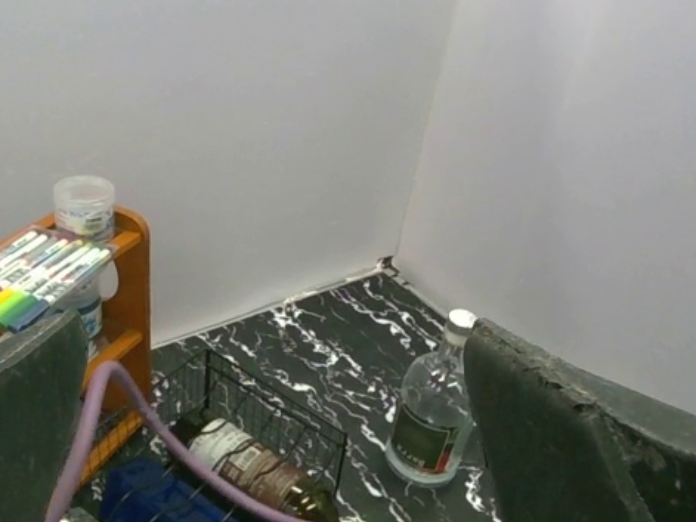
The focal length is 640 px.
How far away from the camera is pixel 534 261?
1018mm

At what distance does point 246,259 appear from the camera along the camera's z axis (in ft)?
3.321

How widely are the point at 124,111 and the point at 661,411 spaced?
77.4cm

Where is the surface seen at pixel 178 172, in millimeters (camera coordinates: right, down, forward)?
(-234, -122, 858)

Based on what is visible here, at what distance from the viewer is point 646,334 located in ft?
2.969

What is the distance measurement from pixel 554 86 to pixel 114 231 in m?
0.633

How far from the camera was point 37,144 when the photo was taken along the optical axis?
714mm

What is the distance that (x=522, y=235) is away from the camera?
102.3 centimetres

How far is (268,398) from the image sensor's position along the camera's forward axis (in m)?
0.891

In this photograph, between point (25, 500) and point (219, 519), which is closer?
point (25, 500)

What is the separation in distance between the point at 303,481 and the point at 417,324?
17.94 inches

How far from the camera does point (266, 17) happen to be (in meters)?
0.829

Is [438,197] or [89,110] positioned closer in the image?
[89,110]

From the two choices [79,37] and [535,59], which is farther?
[535,59]

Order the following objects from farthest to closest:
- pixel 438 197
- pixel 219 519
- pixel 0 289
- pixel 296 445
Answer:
pixel 438 197
pixel 296 445
pixel 219 519
pixel 0 289

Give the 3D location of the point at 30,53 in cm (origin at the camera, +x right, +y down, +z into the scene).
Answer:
(-34.8, -22.7, 66.0)

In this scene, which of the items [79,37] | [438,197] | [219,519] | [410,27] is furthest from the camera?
[438,197]

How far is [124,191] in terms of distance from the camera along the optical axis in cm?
81.9

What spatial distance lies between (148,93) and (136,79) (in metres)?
0.025

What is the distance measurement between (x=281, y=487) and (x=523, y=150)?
607 millimetres

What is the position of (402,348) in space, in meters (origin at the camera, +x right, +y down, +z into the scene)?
(0.084, 0.138, 1.037)

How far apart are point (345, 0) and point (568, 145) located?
373mm

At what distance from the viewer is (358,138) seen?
104.7 cm
